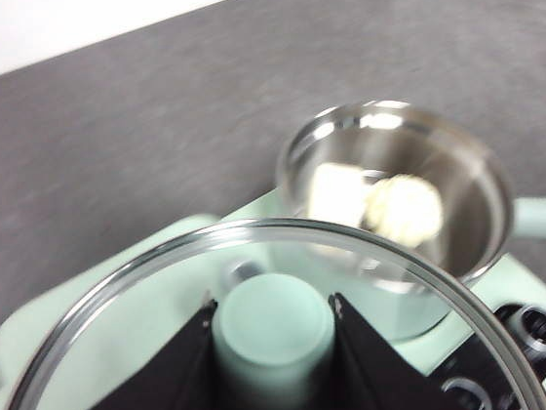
Can you estimate how far the ribbed bun seen at (404, 210) is from pixel (302, 260) (inches)? Reply in plain English.
About 5.8 in apart.
Can you estimate how far pixel (260, 137) is from pixel (268, 268) (inches)? Reply in plain English.
About 13.6 in apart.
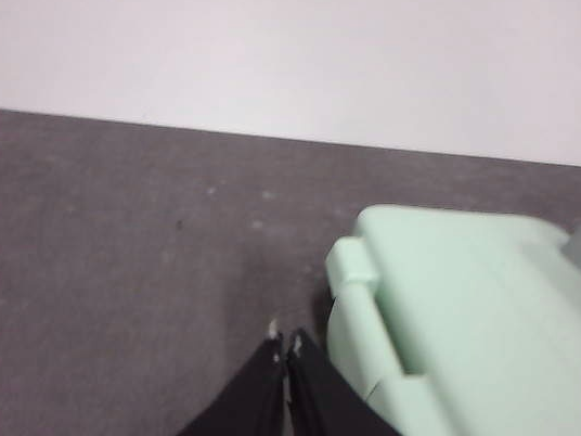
Can you estimate how far the grey table seen at (95, 270) is from pixel (153, 184) (inches)? Reply in plain English.
About 6.5 in apart.
Can you estimate how far pixel (304, 364) is from pixel (72, 128) (inches)? Reply in plain English.
About 24.9 in apart.
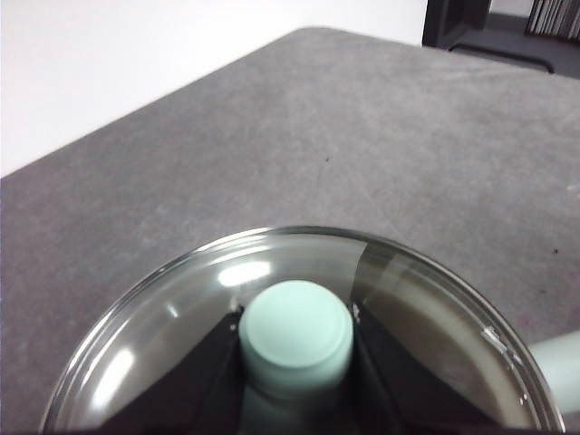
Can you estimate how far pixel (381, 316) is from pixel (397, 367) (inches)? Reply in plain English.
About 3.0 in apart.
Can you estimate how far pixel (458, 199) is from pixel (546, 164) (inches)? Reply in plain English.
About 5.0 in apart.
